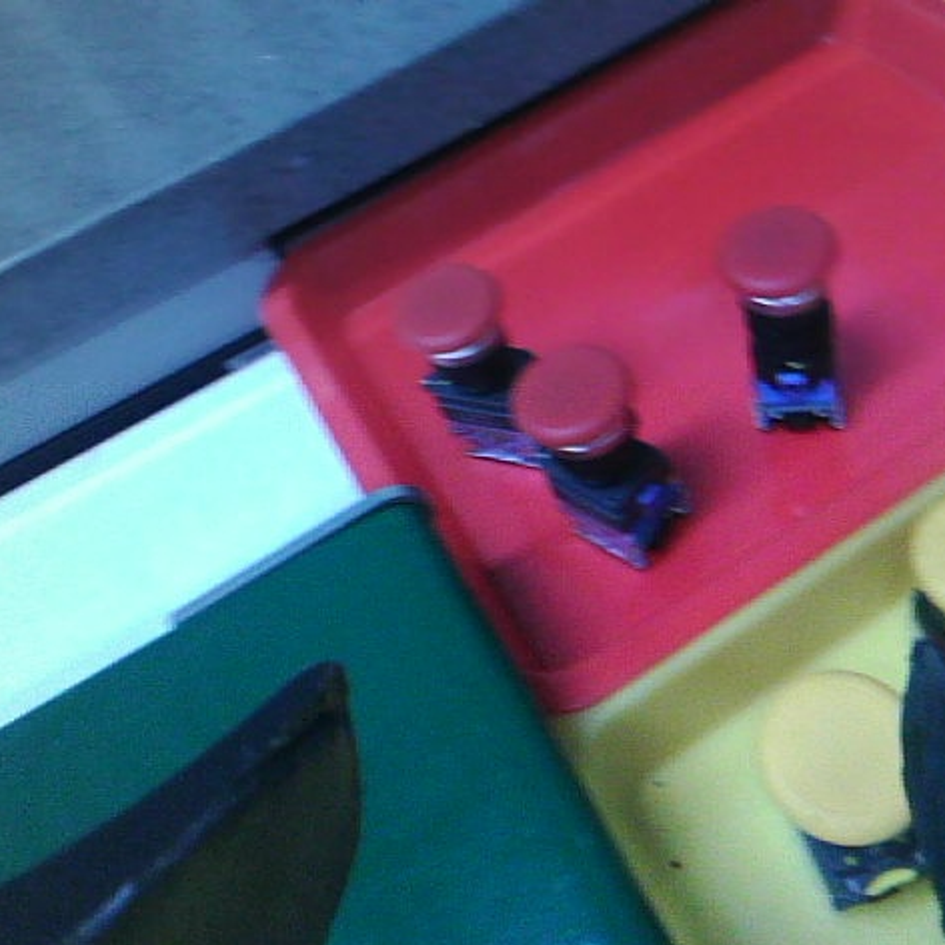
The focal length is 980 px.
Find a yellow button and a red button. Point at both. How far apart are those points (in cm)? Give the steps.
Yellow button: pixel (829, 739), depth ≈ 21.7 cm
Red button: pixel (779, 251), depth ≈ 30.4 cm
Offset across the image ≈ 12.6 cm
Depth offset = 30.4 − 21.7 = 8.7 cm
Straight-line distance = √(offset across the image² + depth offset²) = √(12.6² + 8.7²) = 15.3 cm
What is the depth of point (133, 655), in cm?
28.1
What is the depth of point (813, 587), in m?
0.297
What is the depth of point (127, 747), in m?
0.266
